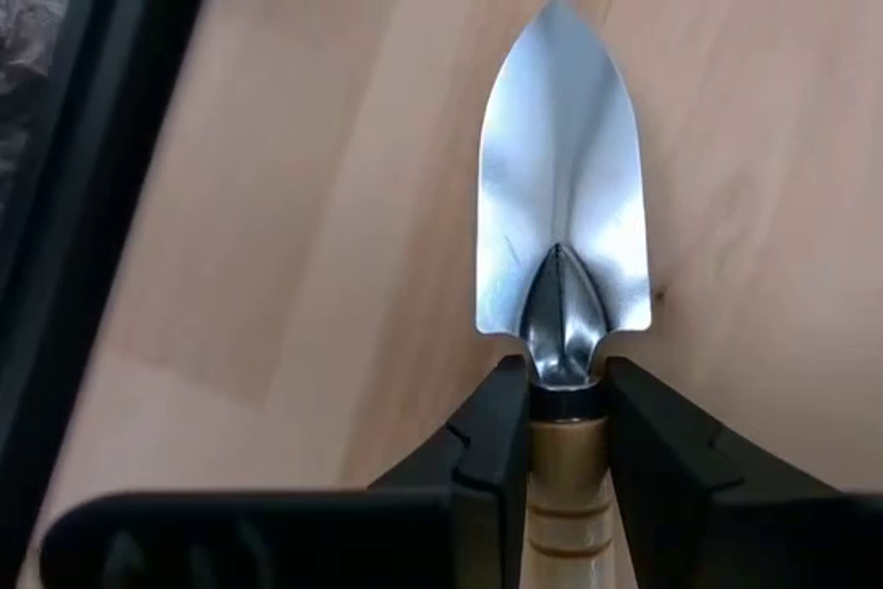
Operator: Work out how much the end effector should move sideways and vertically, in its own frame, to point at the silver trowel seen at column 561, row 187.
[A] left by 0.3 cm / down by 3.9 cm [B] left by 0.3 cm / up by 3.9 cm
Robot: B
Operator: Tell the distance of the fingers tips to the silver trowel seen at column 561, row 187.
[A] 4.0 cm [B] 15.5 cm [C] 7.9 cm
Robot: A
